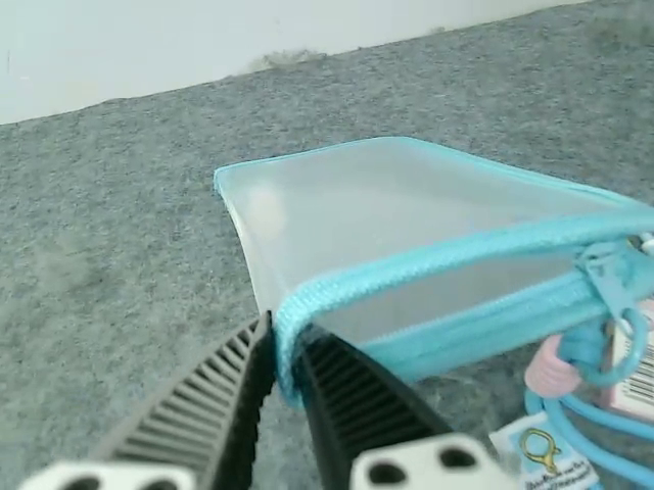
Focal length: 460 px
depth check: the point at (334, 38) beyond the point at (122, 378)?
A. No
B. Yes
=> B. Yes
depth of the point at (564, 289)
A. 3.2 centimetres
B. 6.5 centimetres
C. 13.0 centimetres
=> C. 13.0 centimetres
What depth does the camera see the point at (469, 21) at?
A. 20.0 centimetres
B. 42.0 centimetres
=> B. 42.0 centimetres
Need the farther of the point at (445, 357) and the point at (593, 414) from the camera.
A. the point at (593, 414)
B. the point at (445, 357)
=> A. the point at (593, 414)
